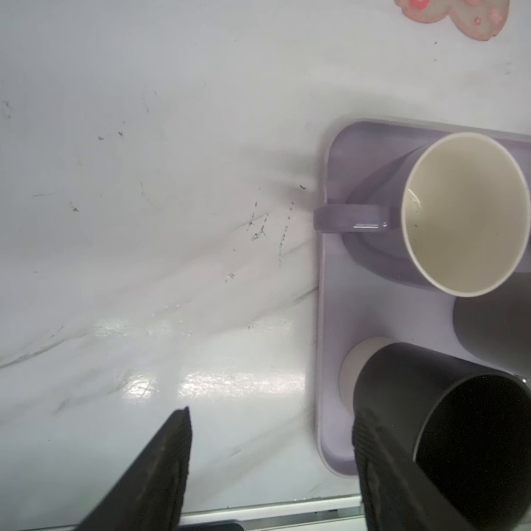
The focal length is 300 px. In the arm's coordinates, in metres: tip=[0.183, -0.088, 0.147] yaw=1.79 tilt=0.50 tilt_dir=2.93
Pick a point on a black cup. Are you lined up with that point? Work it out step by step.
Black cup: at (474, 436)
Where the gripper would land: (234, 326)
Error right in the picture ≈ 0.152 m
Error up in the picture ≈ -0.063 m
Picture right, in the arm's axes = (cos(yaw), sin(yaw)) = (cos(1.79), sin(1.79)) = (-0.217, 0.976)
Picture up, in the arm's axes = (-sin(yaw), cos(yaw)) = (-0.976, -0.217)
Move = error right · picture right + error up · picture up = 0.152 · (-0.217, 0.976) + (-0.063) · (-0.976, -0.217) = (0.029, 0.162) m
New position = tip + move = (0.183, -0.088) + (0.029, 0.162) = (0.212, 0.074) m
Length of the move = √(0.029² + 0.162²) = 0.165 m
Lined up (within 0.02 m)? 0.165 ≥ 0.02, so no
